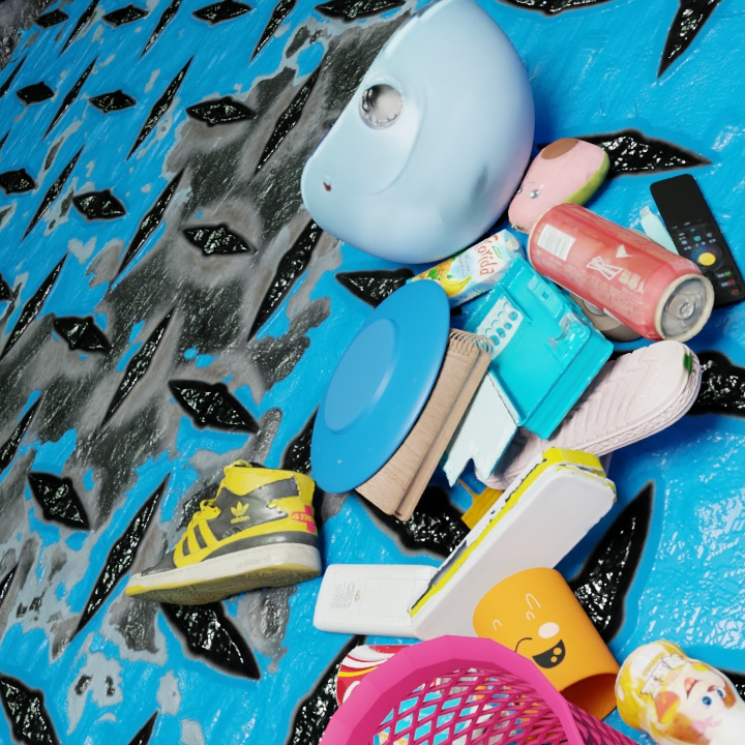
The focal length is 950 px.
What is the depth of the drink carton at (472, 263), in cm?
94.2
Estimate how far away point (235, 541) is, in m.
0.902
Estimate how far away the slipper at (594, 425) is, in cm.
75.1
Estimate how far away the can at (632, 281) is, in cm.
75.9
